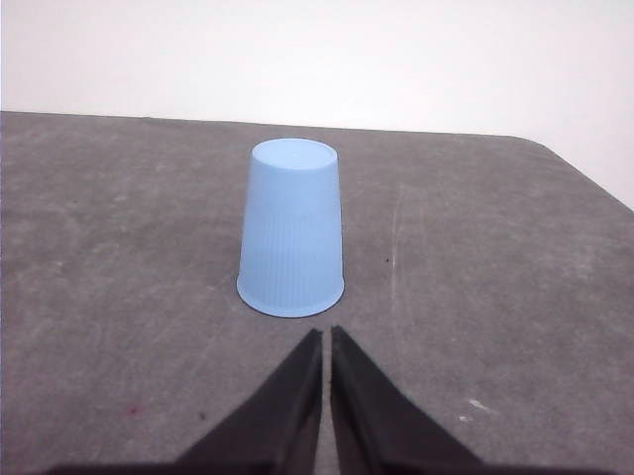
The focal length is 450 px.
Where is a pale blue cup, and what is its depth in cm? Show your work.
Pixel: (291, 267)
Edge pixels: (290, 139), (290, 317)
Span in pixels = 317 - 139 = 178 px
Actual span: about 12.6 cm
Depth = focal length * actual span / span in pixels = 450 * 12.6 / 178 = 31.9 cm
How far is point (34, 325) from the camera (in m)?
0.296
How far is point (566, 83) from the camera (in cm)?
68.0
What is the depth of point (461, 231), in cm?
44.5
